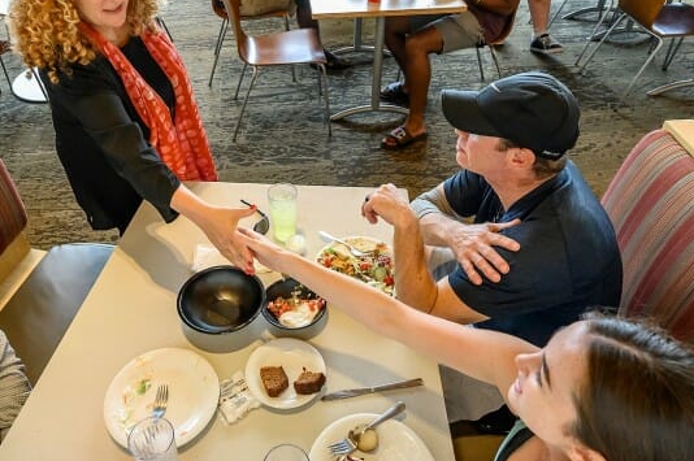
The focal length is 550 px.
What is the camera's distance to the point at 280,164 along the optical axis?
3.19 meters

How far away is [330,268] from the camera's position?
1.45 metres

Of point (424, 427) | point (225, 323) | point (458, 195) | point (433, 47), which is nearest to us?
point (424, 427)

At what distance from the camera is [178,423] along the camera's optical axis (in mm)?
1152

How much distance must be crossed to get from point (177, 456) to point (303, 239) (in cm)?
63

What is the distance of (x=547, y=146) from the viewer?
1254 millimetres

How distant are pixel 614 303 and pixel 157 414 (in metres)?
1.06

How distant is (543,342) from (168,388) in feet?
2.82

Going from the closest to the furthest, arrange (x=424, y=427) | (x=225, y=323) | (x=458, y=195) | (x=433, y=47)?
(x=424, y=427) → (x=225, y=323) → (x=458, y=195) → (x=433, y=47)

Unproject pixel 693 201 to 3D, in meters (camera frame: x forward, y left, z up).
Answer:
(1.47, -0.90, 0.09)

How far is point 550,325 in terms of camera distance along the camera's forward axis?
1336mm

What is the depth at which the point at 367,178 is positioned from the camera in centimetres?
311

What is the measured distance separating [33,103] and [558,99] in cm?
371

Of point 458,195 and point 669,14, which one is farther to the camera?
point 669,14

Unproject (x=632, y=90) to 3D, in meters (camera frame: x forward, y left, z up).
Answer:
(3.76, -1.96, 0.98)

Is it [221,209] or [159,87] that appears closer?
[221,209]

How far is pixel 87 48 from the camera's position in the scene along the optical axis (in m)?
1.48

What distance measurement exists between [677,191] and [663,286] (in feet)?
0.85

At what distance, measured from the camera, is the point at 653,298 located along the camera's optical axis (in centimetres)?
154

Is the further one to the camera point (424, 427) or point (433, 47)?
point (433, 47)

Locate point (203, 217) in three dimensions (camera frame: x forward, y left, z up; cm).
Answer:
(142, 37, 4)

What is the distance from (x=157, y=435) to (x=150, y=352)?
27 cm

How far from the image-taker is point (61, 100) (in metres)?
1.55
